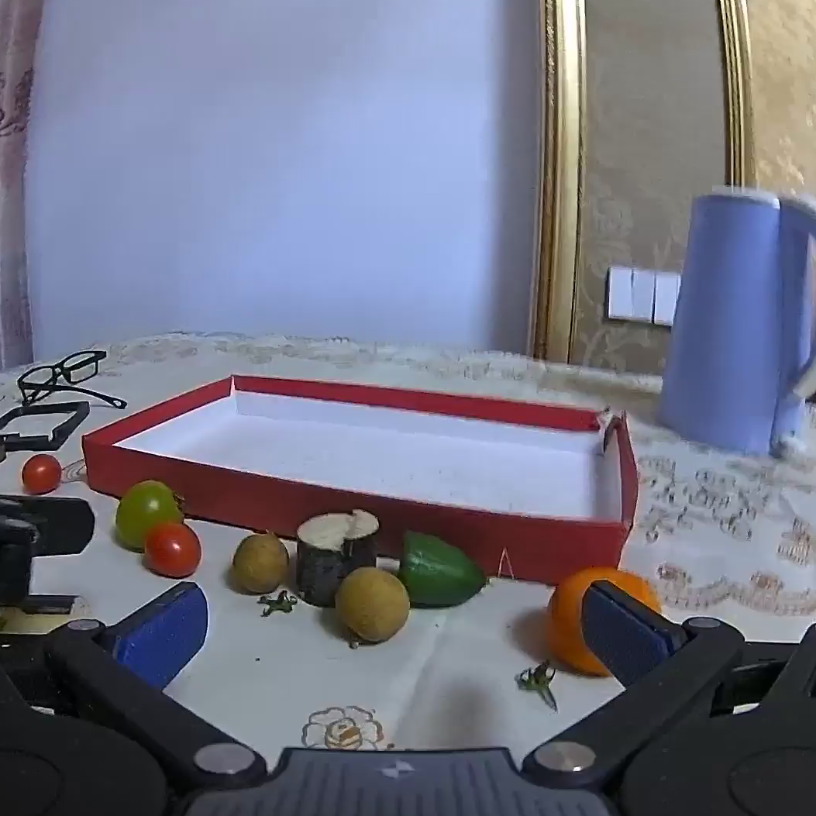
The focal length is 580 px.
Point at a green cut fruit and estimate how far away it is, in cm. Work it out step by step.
Pixel: (438, 577)
Edges: (438, 607), (447, 543)
Apparent span = sqrt((447 - 438)**2 + (607 - 543)**2) = 65 px
Actual span ~ 2.7 cm
Distance from the camera = focal length * actual span / apparent span = 580 * 2.7 / 65 = 24.1 cm
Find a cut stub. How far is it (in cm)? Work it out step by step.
Pixel: (335, 542)
Edges: (296, 557), (376, 559)
Apparent span = sqrt((376 - 296)**2 + (559 - 557)**2) = 80 px
Actual span ~ 3.3 cm
Distance from the camera = focal length * actual span / apparent span = 580 * 3.3 / 80 = 23.9 cm
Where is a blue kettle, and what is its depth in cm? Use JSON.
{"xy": [744, 367], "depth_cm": 42.8}
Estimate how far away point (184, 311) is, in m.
1.183
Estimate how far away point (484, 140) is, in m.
0.992
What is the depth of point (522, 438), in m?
0.424
